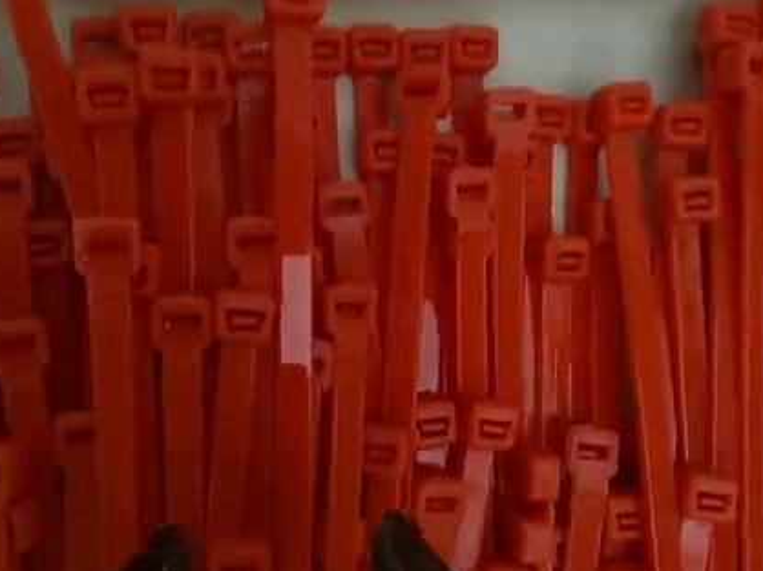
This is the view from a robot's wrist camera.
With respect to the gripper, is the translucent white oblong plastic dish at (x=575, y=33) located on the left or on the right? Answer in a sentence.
Aligning the TCP with the translucent white oblong plastic dish requires a shift to the right.
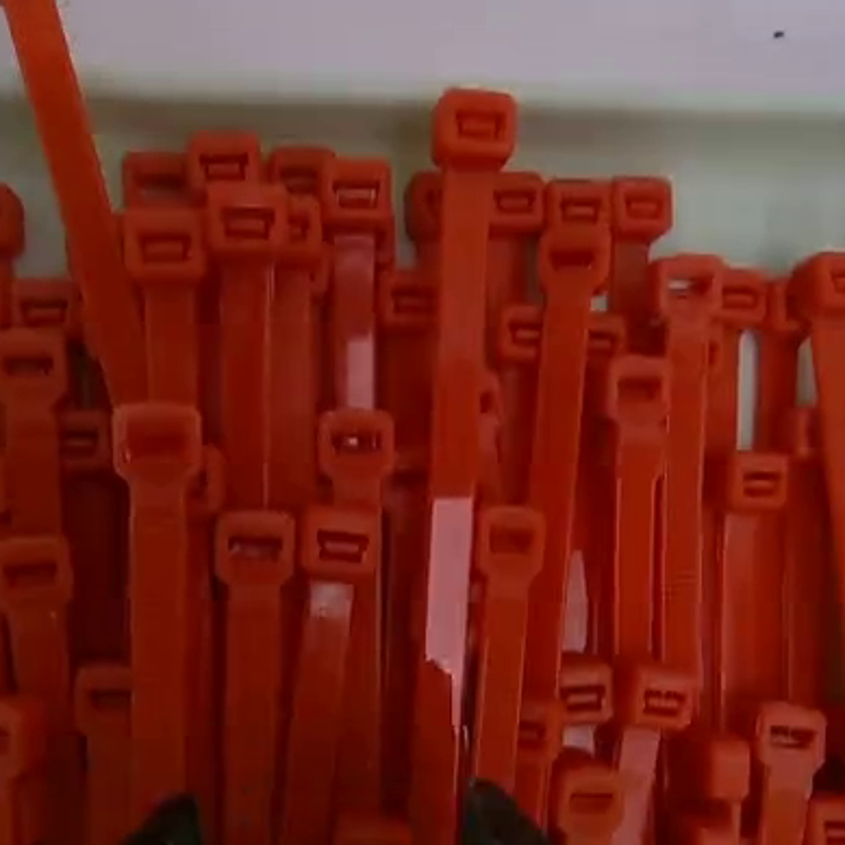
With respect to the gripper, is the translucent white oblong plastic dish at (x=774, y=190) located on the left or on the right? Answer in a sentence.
Aligning the TCP with the translucent white oblong plastic dish requires a shift to the right.
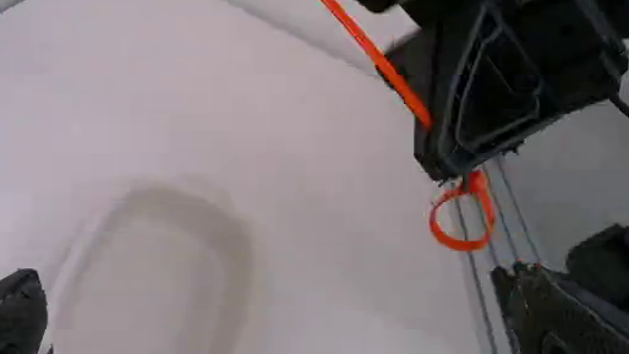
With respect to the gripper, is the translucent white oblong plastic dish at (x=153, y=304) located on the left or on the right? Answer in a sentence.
Aligning the TCP with the translucent white oblong plastic dish requires a shift to the left.
